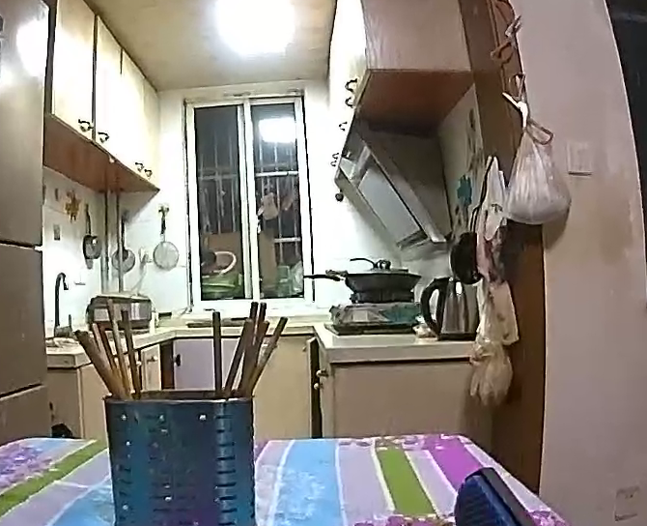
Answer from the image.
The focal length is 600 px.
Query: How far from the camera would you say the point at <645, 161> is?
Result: 1.64 meters
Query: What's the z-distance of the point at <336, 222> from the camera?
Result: 3.76 meters
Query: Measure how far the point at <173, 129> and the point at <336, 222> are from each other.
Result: 1.22 meters
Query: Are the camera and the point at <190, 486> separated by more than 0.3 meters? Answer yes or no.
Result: yes
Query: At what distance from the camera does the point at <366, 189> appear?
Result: 3.03 meters
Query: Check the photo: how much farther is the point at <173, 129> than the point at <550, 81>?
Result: 2.15 meters
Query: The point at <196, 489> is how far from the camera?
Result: 0.54 meters
